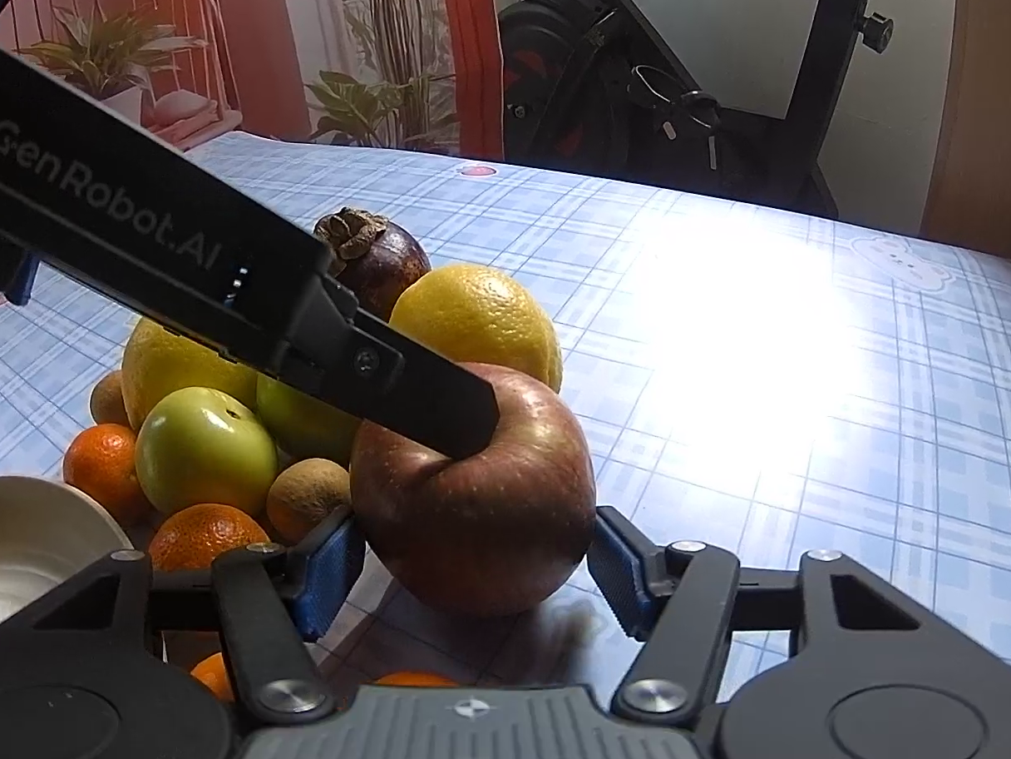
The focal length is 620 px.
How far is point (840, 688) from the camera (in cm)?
5.1
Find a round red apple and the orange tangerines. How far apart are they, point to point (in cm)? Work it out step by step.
Round red apple: pixel (477, 507), depth ≈ 11.5 cm
Orange tangerines: pixel (99, 465), depth ≈ 18.3 cm
Difference across the image ≈ 12.8 cm
Depth difference = 18.3 - 11.5 = 6.8 cm
Total distance = √(difference across the image² + depth difference²) = √(12.8² + 6.8²) = 14.5 cm
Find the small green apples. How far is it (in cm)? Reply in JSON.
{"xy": [207, 453], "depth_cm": 17.3}
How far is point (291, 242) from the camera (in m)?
0.080
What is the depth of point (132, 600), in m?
0.072
